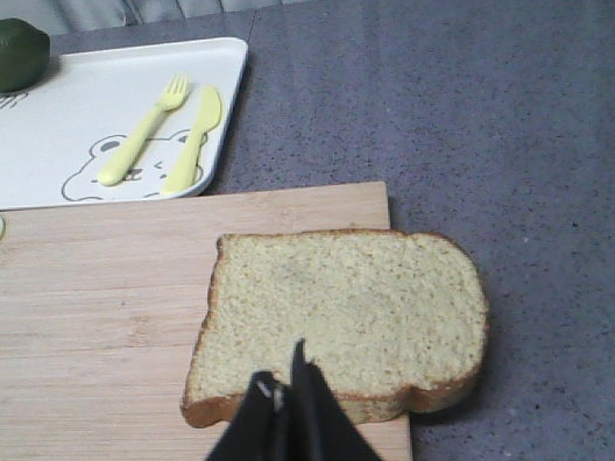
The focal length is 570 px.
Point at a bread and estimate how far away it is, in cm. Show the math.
Location: (386, 306)
Opposite edges: (201, 329), (486, 323)
Size in pixels = √((486 - 201)² + (329 - 323)²) = 285 px
Physical size ≈ 14.0 cm
Depth = focal length · physical size / size in pixels = 570 · 14.0 / 285 = 28.0 cm
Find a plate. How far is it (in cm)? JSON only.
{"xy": [28, 149], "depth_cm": 51.5}
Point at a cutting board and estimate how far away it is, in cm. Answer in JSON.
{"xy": [51, 438], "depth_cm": 28.1}
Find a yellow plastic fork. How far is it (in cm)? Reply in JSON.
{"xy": [170, 100], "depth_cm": 52.9}
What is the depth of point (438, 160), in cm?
41.9
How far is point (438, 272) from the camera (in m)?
0.297
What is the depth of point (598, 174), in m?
0.380
